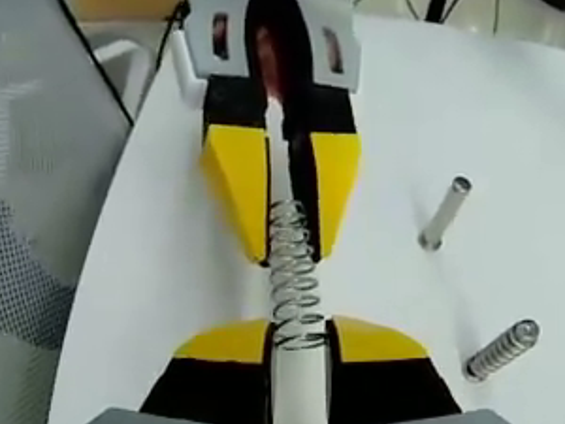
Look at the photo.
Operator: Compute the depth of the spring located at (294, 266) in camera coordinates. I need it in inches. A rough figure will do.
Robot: 5 in
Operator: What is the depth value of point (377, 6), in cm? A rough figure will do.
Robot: 236 cm
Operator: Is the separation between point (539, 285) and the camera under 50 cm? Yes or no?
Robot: yes
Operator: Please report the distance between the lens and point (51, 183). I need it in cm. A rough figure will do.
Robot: 23 cm
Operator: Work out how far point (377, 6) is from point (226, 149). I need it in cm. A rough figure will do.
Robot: 267 cm
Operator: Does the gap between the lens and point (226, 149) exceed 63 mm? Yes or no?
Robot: yes
